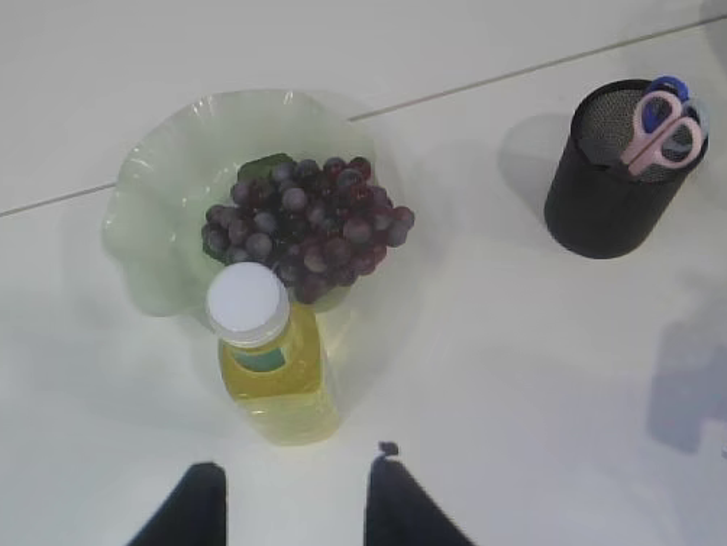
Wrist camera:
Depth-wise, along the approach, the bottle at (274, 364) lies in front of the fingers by 25.8 centimetres.
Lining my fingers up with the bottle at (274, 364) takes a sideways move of 0.8 centimetres to the left.
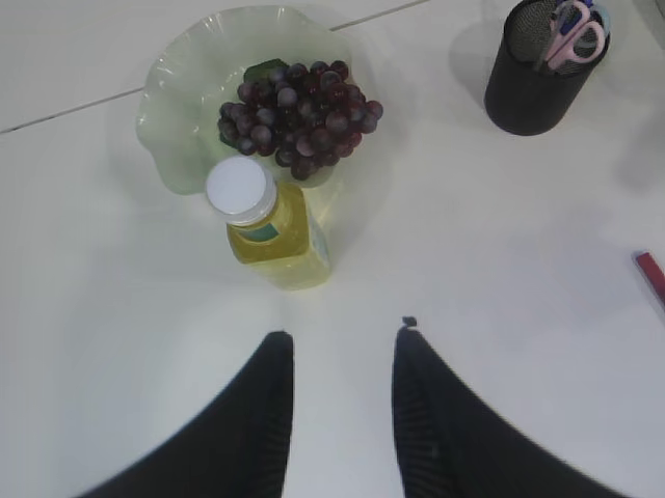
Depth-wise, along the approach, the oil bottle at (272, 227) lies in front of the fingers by 22.0 centimetres.
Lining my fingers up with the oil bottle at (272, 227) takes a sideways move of 4.5 centimetres to the left.
